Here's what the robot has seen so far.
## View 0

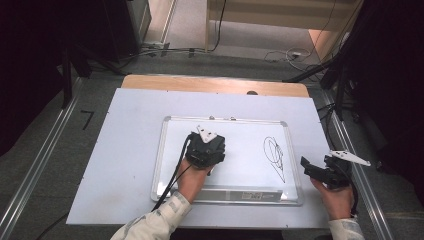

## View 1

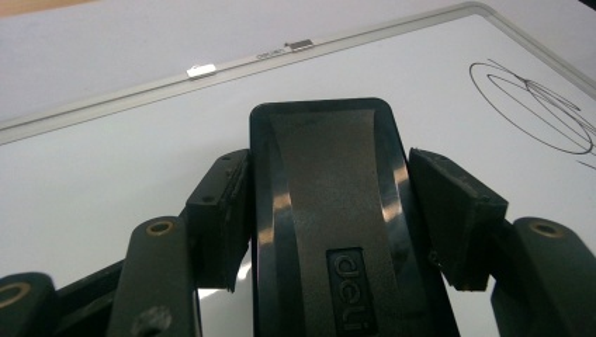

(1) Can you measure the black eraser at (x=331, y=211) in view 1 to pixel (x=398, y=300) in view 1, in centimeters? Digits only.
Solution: 2.6
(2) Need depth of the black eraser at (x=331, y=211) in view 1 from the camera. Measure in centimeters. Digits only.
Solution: 8.0
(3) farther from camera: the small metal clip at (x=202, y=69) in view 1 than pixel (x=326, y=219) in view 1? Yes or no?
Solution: Yes.
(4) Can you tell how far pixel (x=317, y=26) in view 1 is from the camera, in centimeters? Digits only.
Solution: 27.3
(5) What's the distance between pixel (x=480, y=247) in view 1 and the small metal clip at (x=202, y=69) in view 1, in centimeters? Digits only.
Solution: 20.2
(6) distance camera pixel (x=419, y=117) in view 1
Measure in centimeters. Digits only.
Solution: 21.4
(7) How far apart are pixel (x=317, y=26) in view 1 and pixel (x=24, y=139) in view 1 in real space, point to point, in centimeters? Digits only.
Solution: 23.0
